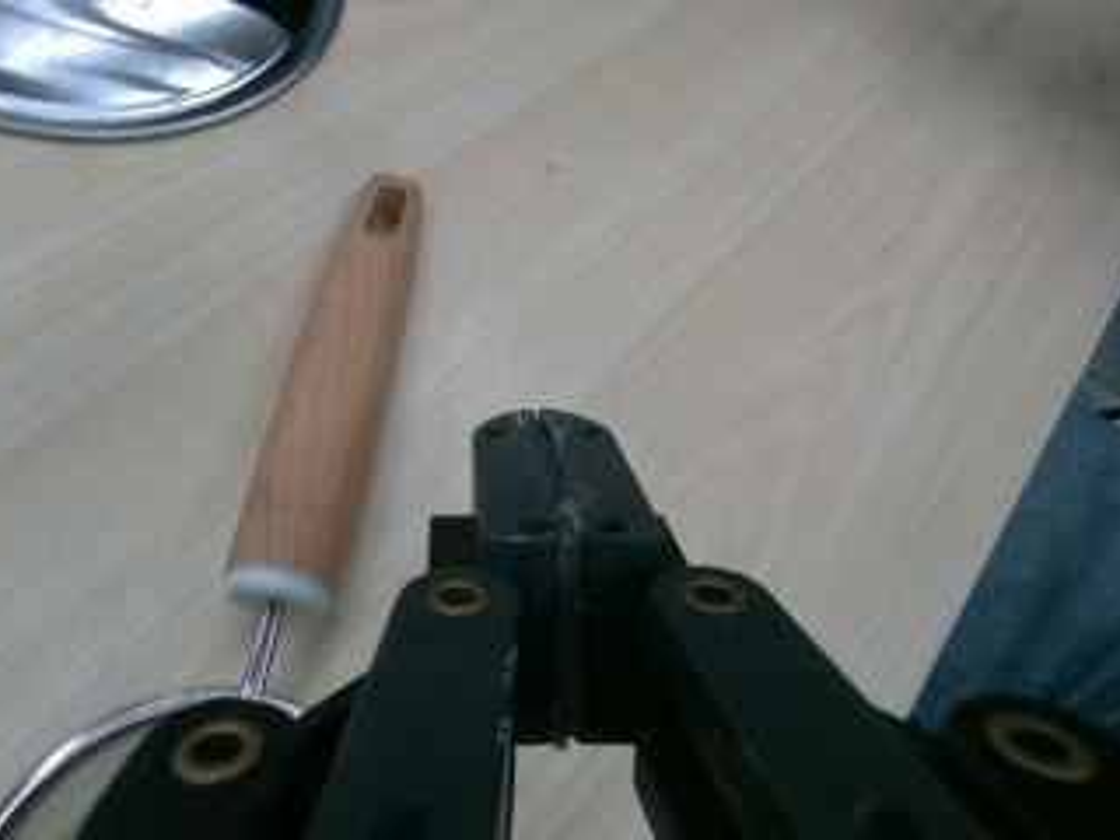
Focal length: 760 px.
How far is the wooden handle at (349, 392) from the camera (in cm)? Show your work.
Physical size ~ 2.4 cm
Opposite edges: (285, 375), (386, 403)
Size in the image = sqrt((386 - 285)**2 + (403 - 375)**2) = 105 px
Distance from the camera = focal length * physical size / size in the image = 760 * 2.4 / 105 = 17.4 cm
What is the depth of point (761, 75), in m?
0.284
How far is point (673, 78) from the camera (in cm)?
27.3
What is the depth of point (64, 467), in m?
0.168
